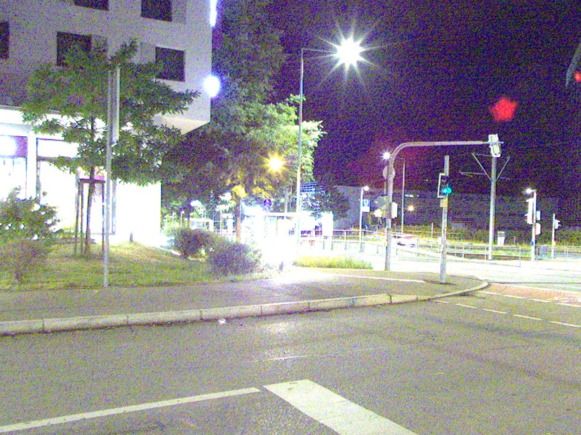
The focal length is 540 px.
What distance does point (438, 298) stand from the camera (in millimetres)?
11127

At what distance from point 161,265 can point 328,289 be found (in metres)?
4.48

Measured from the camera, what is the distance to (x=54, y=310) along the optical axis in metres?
7.13

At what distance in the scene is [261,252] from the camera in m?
13.1

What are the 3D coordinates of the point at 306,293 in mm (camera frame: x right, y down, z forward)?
(272, 1326, 9640)

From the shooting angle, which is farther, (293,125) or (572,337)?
(293,125)

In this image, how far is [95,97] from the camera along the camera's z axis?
14936 mm

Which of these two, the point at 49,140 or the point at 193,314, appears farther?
the point at 49,140

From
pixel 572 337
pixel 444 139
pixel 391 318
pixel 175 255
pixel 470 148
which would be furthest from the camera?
pixel 470 148

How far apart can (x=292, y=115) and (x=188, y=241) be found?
55.6 ft

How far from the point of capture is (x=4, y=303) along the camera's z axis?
7.33 meters

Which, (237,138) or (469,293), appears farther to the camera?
(237,138)

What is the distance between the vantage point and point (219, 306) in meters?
8.17

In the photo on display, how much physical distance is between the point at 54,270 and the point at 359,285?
635cm

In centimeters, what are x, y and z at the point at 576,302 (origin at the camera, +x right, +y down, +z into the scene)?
(580, 167, 1110)

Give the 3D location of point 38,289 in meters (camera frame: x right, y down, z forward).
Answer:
(-4.03, 1.10, 8.40)

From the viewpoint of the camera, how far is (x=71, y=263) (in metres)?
12.0

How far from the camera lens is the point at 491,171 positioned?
128 feet

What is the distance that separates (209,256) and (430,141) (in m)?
14.1

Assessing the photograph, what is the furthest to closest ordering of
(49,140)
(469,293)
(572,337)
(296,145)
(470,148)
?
(470,148), (296,145), (49,140), (469,293), (572,337)

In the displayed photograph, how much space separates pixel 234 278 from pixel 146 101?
6.19 metres

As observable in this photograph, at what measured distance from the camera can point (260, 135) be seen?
2943 centimetres

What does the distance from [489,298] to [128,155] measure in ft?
29.3
